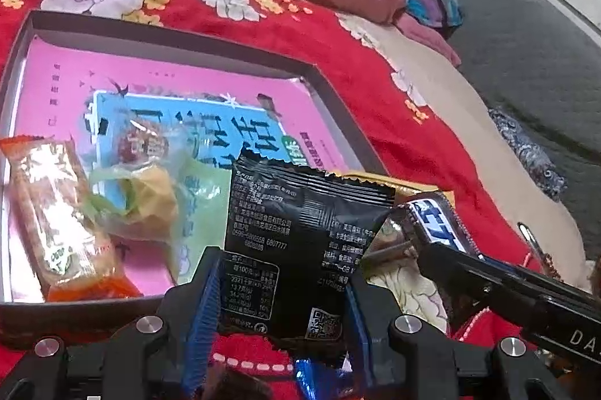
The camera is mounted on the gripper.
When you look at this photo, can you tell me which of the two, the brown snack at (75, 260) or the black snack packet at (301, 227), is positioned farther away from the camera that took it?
Farther: the brown snack
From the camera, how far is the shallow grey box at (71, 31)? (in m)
Roughly 0.237 m.
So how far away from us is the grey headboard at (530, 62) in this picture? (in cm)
It's roughly 122.1 cm from the lens.
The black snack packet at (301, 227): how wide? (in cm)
That'd be about 4.0 cm.
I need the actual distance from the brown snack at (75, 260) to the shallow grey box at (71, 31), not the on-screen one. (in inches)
Looks like 7.9 in.
